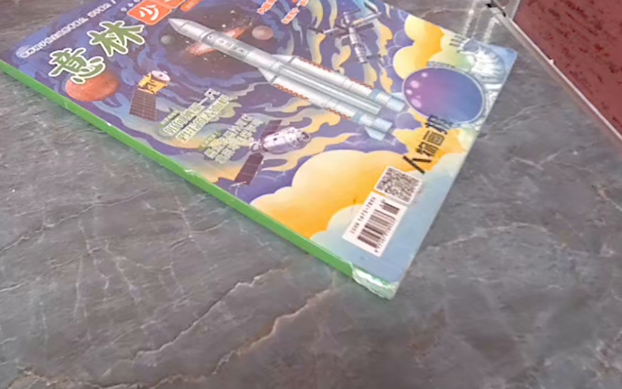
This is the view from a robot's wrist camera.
farther from camera: point (373,101) than point (274,277)? -> yes
Depth of point (452,320) from the viewer? Round it. Reply in plain English. -> About 24cm.
Does point (369,55) lie farther from the camera than point (305,341)? -> yes
Depth of point (402,370) from the viewer? Round it. Reply in plain English. -> 22cm.
depth of point (38,239)
Round it. Reply in plain English. -> Point (38,239) sits about 23cm away.
Distance between point (38,239) and point (369,55) please
Round it. Reply in plain English. -> About 22cm, straight-line.
